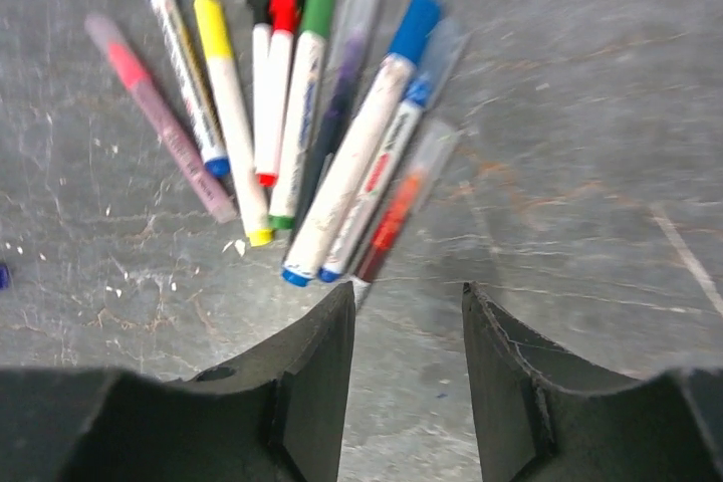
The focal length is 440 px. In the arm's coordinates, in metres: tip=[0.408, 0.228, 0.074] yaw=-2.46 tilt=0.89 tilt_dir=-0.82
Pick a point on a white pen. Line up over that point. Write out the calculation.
White pen: pixel (216, 20)
Going straight down, the gripper lands at: (420, 277)
Offset right in the picture ≈ -0.099 m
Offset up in the picture ≈ 0.124 m
Picture right, in the arm's axes = (cos(yaw), sin(yaw)) = (cos(-2.46), sin(-2.46)) = (-0.777, -0.630)
Picture up, in the arm's axes = (-sin(yaw), cos(yaw)) = (0.630, -0.777)
Move = offset right × picture right + offset up × picture up = -0.099 × (-0.777, -0.630) + 0.124 × (0.630, -0.777) = (0.155, -0.034) m
Target = tip + move = (0.408, 0.228) + (0.155, -0.034) = (0.563, 0.194) m
Distance to move = √(0.155² + (-0.034)²) = 0.159 m
Lined up before the move (within 0.02 m)? 0.159 ≥ 0.02, so no
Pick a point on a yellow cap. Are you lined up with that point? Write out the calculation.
Yellow cap: pixel (222, 45)
Going straight down, the gripper lands at: (420, 277)
Offset right in the picture ≈ -0.096 m
Offset up in the picture ≈ 0.112 m
Picture right, in the arm's axes = (cos(yaw), sin(yaw)) = (cos(-2.46), sin(-2.46)) = (-0.777, -0.630)
Picture up, in the arm's axes = (-sin(yaw), cos(yaw)) = (0.630, -0.777)
Move = offset right × picture right + offset up × picture up = -0.096 × (-0.777, -0.630) + 0.112 × (0.630, -0.777) = (0.145, -0.027) m
Target = tip + move = (0.408, 0.228) + (0.145, -0.027) = (0.553, 0.201) m
Distance to move = √(0.145² + (-0.027)²) = 0.147 m
Lined up (within 0.02 m)? 0.147 ≥ 0.02, so no
